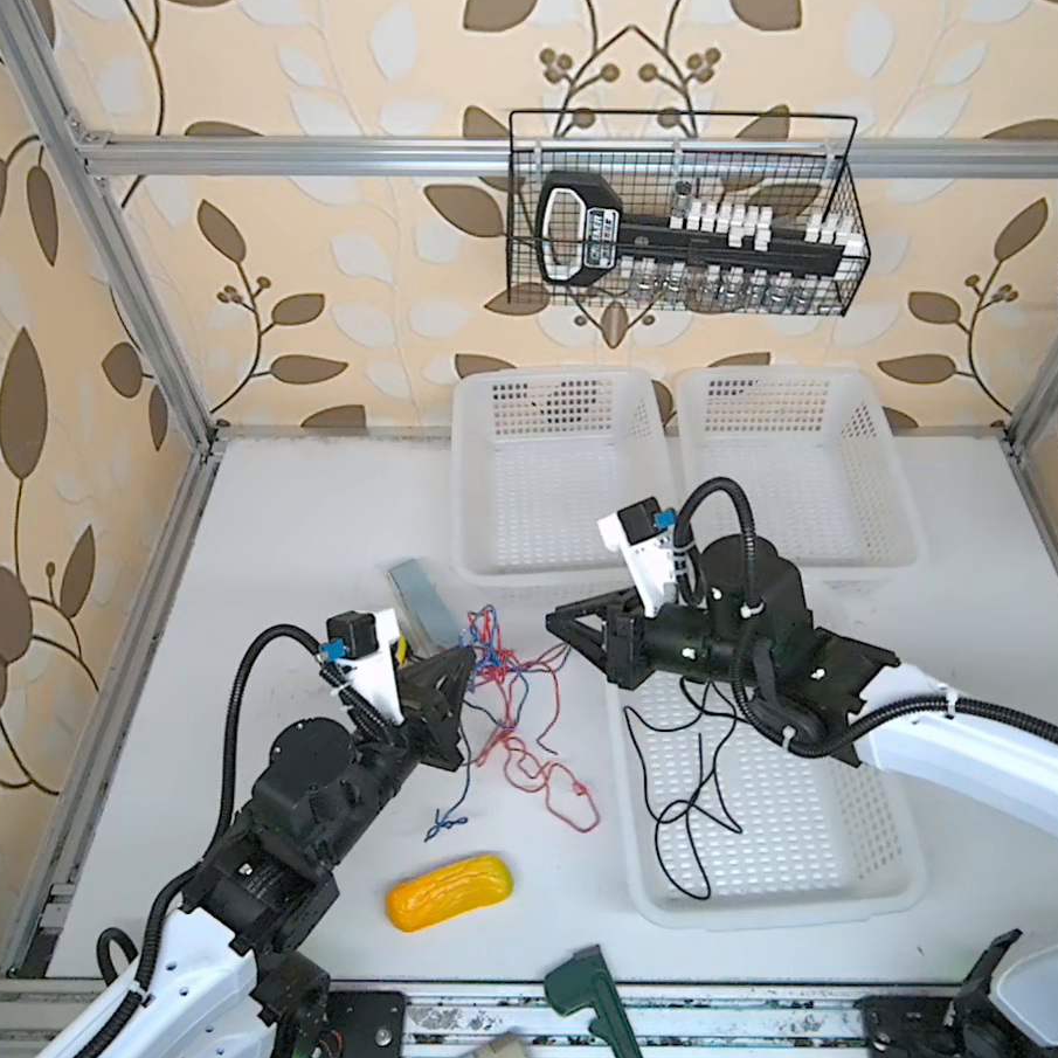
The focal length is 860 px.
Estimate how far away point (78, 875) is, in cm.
86.5
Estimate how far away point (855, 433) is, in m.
1.141
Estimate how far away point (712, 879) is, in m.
0.835
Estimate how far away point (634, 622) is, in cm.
67.7
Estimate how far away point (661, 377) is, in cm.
117.9
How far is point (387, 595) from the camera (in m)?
1.058
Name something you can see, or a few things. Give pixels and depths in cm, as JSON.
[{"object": "black cable", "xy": [710, 893], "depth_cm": 81.5}, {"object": "black socket holder tool", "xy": [585, 239], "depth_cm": 85.8}, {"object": "aluminium frame", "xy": [460, 1045], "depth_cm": 76.0}, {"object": "yellow plastic corn toy", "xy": [422, 899], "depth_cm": 79.4}, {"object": "green handled wrench", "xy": [580, 981], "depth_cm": 77.5}]
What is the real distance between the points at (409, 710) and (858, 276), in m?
0.600
